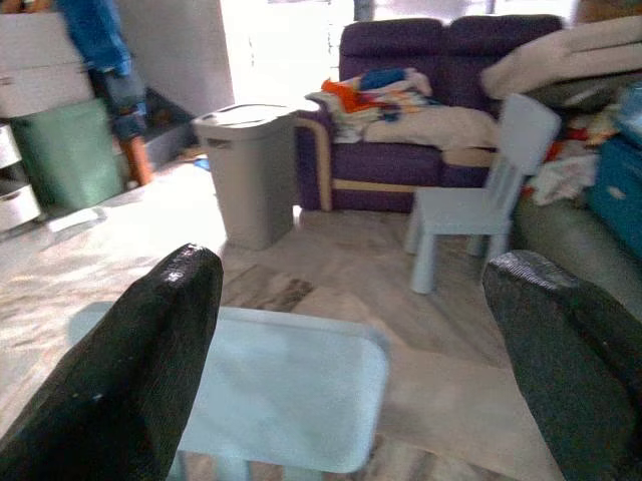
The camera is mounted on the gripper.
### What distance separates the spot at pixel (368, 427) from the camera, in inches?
about 17.9 inches

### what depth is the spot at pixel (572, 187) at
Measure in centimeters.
about 113.1 centimeters

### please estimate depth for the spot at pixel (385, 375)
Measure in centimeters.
about 43.3 centimeters

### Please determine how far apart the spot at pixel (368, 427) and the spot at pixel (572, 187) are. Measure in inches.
about 39.3 inches

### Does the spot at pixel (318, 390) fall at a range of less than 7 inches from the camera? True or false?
false

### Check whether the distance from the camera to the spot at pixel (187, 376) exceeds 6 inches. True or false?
false

